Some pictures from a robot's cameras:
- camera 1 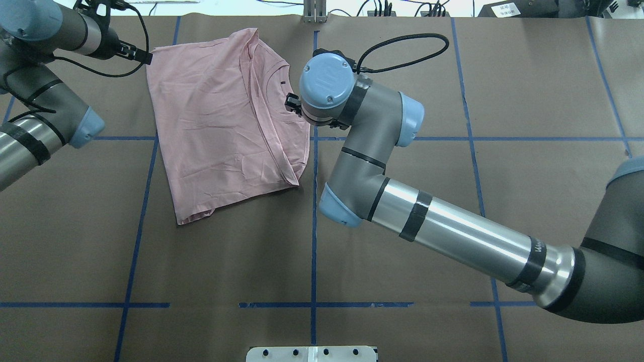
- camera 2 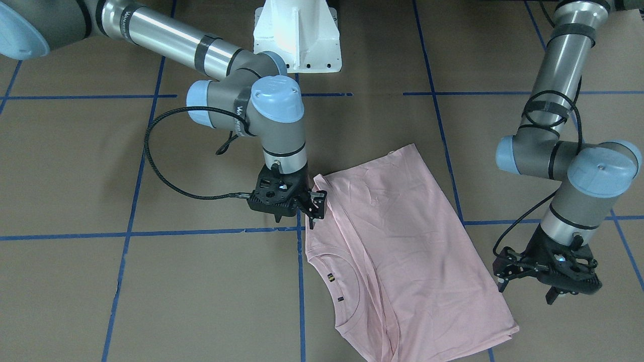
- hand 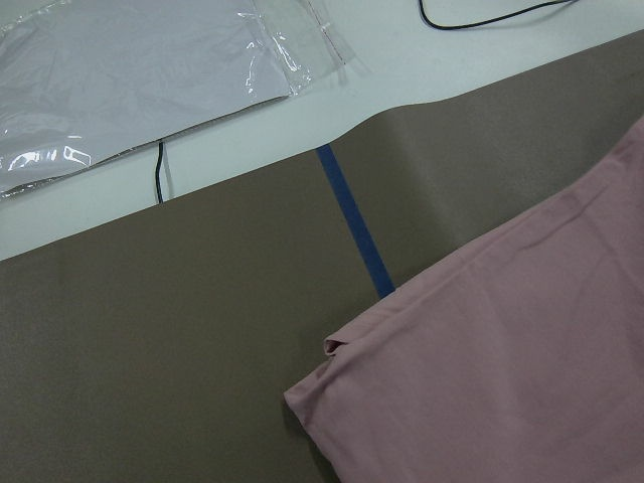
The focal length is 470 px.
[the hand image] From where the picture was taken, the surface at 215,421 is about 0.253 metres away.
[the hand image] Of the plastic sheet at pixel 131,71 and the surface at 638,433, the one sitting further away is the plastic sheet at pixel 131,71.
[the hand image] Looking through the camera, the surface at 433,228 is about 0.287 metres away.
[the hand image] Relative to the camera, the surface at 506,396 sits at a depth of 0.238 metres.
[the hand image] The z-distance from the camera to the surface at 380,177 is 0.309 metres.
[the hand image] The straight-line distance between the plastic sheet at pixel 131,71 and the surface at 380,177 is 0.387 metres.
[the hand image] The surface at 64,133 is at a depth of 0.515 metres.
